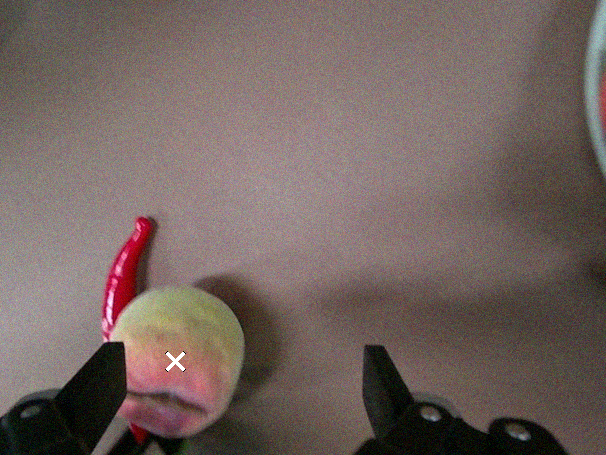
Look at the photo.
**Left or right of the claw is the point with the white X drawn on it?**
left

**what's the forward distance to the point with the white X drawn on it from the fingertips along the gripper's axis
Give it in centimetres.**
About 4 centimeters along the axis.

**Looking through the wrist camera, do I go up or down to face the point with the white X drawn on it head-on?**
It has to go down to point at the point with the white X drawn on it.

